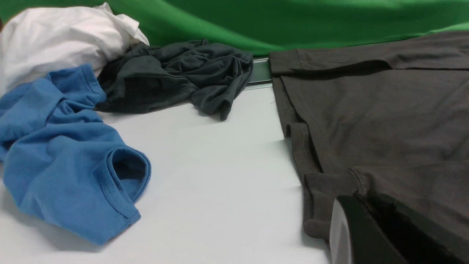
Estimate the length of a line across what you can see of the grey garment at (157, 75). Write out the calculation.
True size: about 22.9 cm
Edges: (102, 71), (247, 82)
Apparent size = sqrt((247 - 102)^2 + (82 - 71)^2) = 145 px
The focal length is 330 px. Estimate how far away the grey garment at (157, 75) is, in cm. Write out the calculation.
Depth = focal length * true size / apparent size = 330 * 22.9 / 145 = 52.1 cm
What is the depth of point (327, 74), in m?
0.539
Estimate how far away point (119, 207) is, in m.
0.310
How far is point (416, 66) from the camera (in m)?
0.546
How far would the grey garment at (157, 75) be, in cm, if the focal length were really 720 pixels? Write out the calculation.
Depth = focal length * true size / apparent size = 720 * 22.9 / 145 = 113.7 cm
